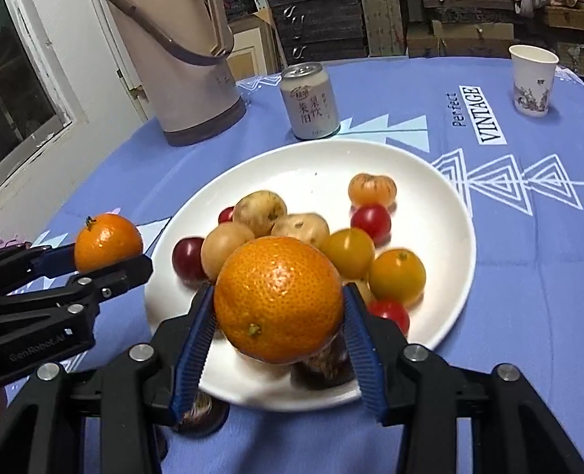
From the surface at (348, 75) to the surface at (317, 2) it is 87.8 cm.
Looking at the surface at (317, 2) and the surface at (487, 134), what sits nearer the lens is the surface at (487, 134).
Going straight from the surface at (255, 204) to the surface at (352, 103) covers 29.1 cm.
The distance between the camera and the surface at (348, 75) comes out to 53.2 cm.
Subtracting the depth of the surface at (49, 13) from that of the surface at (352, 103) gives -38.6 cm.
